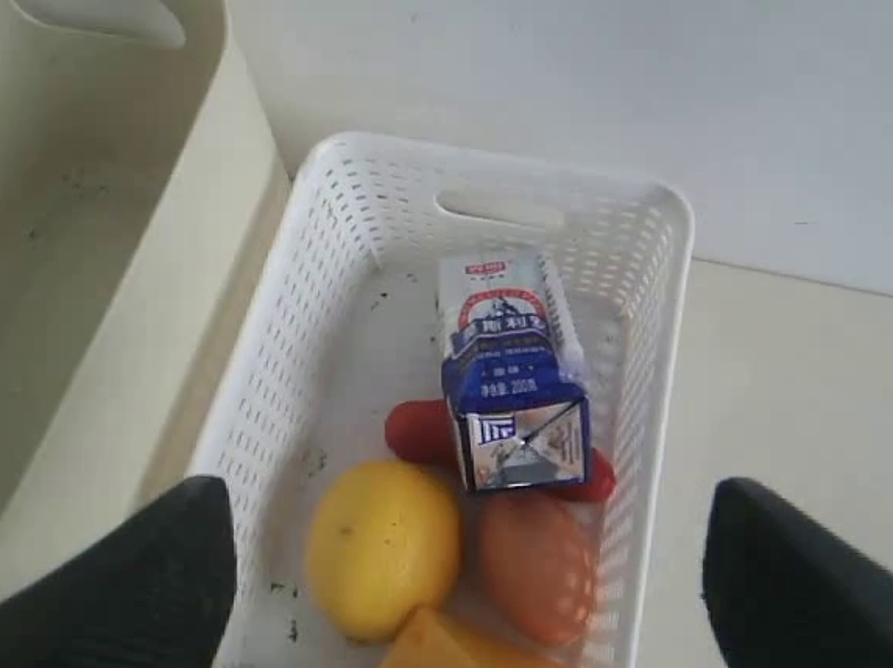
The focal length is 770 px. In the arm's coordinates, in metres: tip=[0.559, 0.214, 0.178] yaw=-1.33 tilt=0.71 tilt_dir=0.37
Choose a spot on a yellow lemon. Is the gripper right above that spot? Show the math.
Yellow lemon: at (382, 550)
Spot straight below the gripper: (511, 566)
Error right in the image: about -0.043 m
Error up in the image: about 0.004 m
Image right, in the arm's axes = (cos(yaw), sin(yaw)) = (cos(-1.33), sin(-1.33)) = (0.238, -0.971)
Image up, in the arm's axes = (-sin(yaw), cos(yaw)) = (0.971, 0.238)
Move = error right * image right + error up * image up = -0.043 * (0.238, -0.971) + 0.004 * (0.971, 0.238) = (-0.006, 0.043) m
New position = tip + move = (0.559, 0.214) + (-0.006, 0.043) = (0.553, 0.257) m
Length of the move = sqrt((-0.006)^2 + 0.043^2) = 0.043 m
Lined up (within 0.02 m)? 0.043 >= 0.02, so no
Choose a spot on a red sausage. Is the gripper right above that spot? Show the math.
Red sausage: at (416, 427)
Spot straight below the gripper: (511, 566)
Error right in the image: about -0.038 m
Error up in the image: about 0.052 m
Image right, in the arm's axes = (cos(yaw), sin(yaw)) = (cos(-1.33), sin(-1.33)) = (0.238, -0.971)
Image up, in the arm's axes = (-sin(yaw), cos(yaw)) = (0.971, 0.238)
Move = error right * image right + error up * image up = -0.038 * (0.238, -0.971) + 0.052 * (0.971, 0.238) = (0.041, 0.049) m
New position = tip + move = (0.559, 0.214) + (0.041, 0.049) = (0.600, 0.263) m
Length of the move = sqrt(0.041^2 + 0.049^2) = 0.064 m
Lined up (within 0.02 m)? 0.064 >= 0.02, so no
